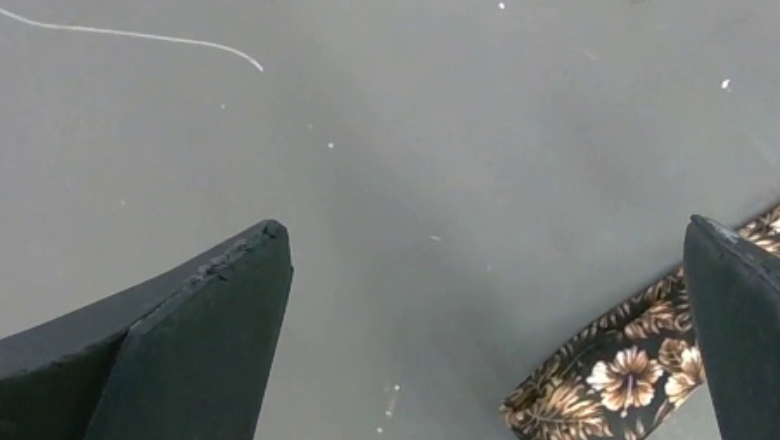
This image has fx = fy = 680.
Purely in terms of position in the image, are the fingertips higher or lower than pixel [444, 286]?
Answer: Higher.
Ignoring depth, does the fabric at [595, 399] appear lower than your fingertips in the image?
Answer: Yes.
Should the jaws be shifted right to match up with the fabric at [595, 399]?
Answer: Yes.
